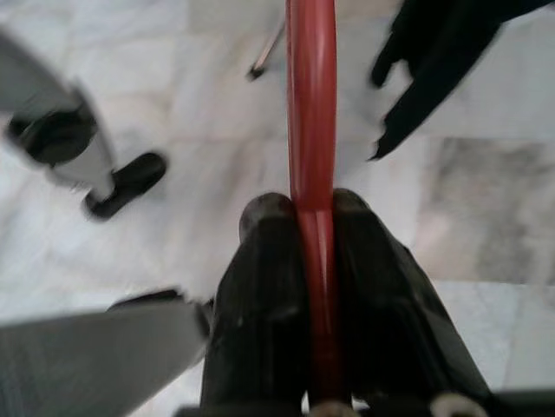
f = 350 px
From the lens, the surface at 453,248 is about 27 in away.
From the lens, the surface at 194,281 is about 28 in away.
The straight-line distance between the surface at 62,134 and the surface at 415,186 is 24 in.
Between the surface at 328,186 and the surface at 87,35, the greater distance from the camera belongs to the surface at 87,35.
Out of the surface at 62,134 and the surface at 74,300, the one further from the camera is the surface at 74,300.
